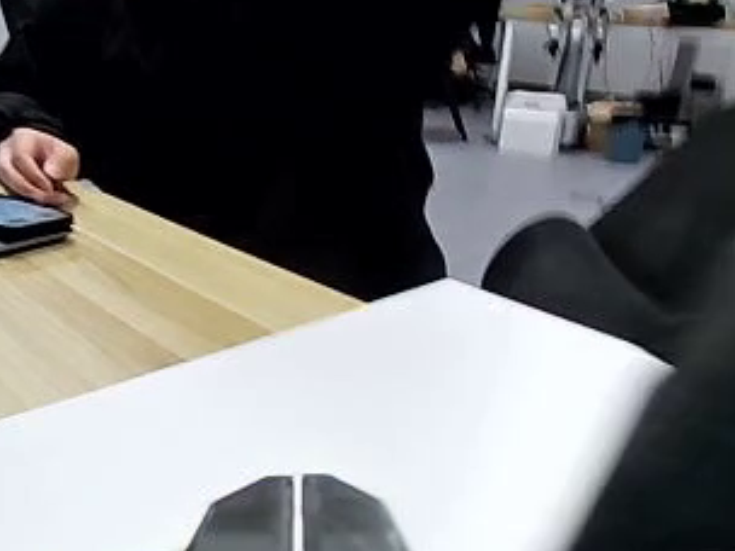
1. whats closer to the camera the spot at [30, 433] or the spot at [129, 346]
The spot at [30, 433].
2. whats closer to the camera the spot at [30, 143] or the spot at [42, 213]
The spot at [42, 213].
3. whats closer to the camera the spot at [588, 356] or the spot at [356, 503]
The spot at [356, 503].
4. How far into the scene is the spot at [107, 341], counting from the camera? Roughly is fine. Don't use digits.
Forty-four centimetres.
